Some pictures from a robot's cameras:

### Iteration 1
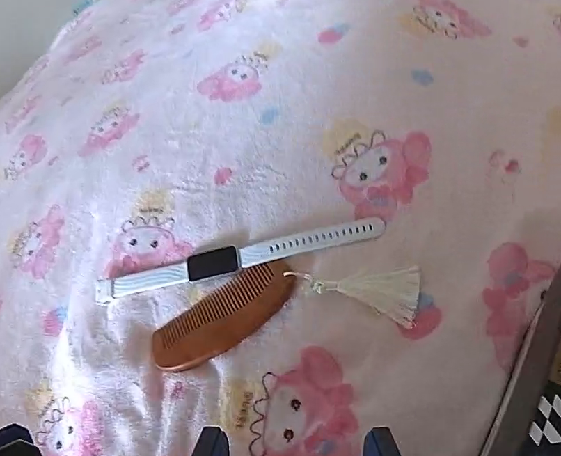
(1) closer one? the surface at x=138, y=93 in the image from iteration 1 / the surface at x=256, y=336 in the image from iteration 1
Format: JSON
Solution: {"answer": "surface at x=256, y=336 in the image from iteration 1"}

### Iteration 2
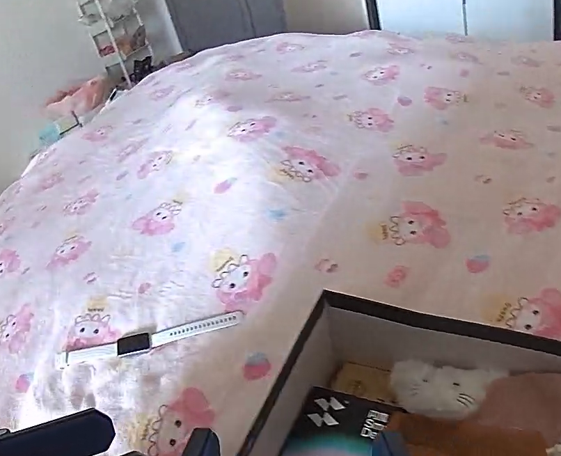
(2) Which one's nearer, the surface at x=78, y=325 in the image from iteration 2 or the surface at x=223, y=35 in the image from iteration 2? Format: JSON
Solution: {"answer": "surface at x=78, y=325 in the image from iteration 2"}
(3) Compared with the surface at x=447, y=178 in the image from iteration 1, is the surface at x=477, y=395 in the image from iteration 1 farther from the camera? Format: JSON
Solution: {"answer": false}
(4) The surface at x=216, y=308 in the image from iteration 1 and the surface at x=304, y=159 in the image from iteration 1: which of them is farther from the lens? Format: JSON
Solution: {"answer": "surface at x=304, y=159 in the image from iteration 1"}
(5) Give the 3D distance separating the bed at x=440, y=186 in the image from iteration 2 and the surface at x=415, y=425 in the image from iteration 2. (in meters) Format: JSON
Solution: {"answer_m": 0.369}
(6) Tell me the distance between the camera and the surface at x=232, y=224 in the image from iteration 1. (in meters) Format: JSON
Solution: {"answer_m": 0.339}
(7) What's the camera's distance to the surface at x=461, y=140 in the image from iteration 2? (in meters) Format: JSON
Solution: {"answer_m": 0.641}
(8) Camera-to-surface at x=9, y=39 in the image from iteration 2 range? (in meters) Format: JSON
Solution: {"answer_m": 1.812}
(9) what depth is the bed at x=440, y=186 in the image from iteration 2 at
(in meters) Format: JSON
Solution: {"answer_m": 0.557}
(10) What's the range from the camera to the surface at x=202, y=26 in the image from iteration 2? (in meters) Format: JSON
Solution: {"answer_m": 2.666}
